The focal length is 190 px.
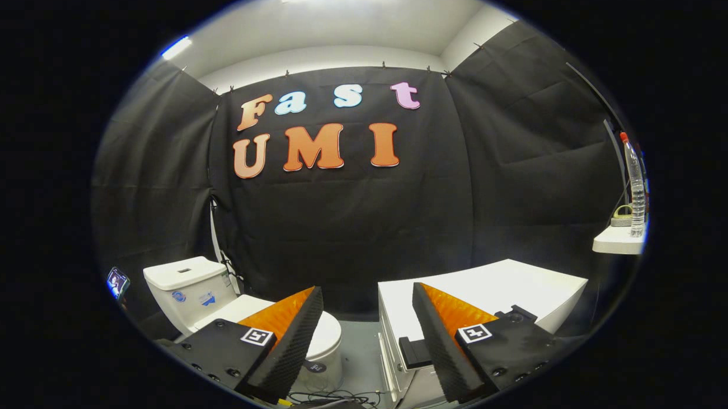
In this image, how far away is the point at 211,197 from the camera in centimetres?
114.8

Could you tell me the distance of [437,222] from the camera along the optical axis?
1.017m

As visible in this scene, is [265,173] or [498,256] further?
[265,173]

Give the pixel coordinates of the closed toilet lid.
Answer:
(326, 335)

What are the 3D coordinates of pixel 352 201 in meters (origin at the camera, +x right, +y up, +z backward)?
(-0.063, 0.017, -1.047)

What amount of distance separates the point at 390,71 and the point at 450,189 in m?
1.062

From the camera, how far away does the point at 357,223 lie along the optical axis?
104.5cm

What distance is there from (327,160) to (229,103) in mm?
1258

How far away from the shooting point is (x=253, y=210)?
1117mm

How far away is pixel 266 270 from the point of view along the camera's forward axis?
3.704 feet

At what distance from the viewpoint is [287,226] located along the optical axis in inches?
42.96

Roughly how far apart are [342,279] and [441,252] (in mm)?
622

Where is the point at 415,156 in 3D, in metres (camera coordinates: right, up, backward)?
(0.290, 0.316, -1.015)

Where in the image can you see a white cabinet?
[517, 291]

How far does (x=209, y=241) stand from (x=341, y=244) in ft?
3.865

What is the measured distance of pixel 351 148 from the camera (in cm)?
105.0

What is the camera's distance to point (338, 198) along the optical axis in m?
1.057
